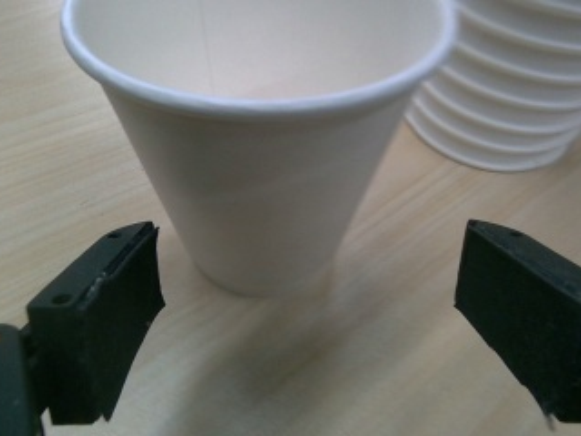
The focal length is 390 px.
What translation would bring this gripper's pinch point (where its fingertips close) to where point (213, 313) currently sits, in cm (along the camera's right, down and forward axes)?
(-3.2, 2.7, 2.6)

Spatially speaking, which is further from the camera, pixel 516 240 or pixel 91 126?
pixel 91 126

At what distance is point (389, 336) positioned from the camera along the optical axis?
0.138 m

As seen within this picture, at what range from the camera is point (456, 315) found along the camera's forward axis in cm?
14.5

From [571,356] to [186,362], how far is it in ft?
0.340

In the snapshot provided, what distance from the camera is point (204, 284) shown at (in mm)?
146

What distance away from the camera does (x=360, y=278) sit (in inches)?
5.98

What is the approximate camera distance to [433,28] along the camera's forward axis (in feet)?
0.320

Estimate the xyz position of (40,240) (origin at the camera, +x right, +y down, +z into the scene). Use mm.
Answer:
(-101, 9, 153)

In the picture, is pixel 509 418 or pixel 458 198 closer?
pixel 509 418

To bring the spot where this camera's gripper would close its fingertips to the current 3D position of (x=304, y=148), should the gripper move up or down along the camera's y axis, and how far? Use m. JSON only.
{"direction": "up", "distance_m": 0.020}

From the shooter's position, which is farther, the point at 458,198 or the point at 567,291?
the point at 458,198

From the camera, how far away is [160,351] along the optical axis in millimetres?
129

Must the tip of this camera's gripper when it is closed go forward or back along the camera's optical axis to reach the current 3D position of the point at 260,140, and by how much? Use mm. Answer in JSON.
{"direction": "back", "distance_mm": 40}

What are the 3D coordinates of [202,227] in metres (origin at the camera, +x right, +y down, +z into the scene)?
(-0.025, 0.003, 0.110)

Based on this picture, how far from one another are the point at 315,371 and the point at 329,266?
0.041m

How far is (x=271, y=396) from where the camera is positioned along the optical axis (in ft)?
0.403

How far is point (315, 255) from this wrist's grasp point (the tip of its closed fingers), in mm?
19

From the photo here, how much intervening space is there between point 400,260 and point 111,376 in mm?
117

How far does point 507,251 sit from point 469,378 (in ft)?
0.228

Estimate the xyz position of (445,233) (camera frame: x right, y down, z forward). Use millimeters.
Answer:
(65, 6, 169)

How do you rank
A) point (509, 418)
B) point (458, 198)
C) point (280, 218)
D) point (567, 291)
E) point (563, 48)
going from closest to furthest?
point (567, 291)
point (280, 218)
point (509, 418)
point (563, 48)
point (458, 198)

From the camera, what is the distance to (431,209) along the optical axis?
0.579 ft

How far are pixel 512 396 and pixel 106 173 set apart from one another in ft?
0.594

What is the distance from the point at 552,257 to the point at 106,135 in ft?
0.624

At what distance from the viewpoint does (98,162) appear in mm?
181

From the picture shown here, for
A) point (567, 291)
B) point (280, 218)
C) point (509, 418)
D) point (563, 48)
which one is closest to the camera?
point (567, 291)
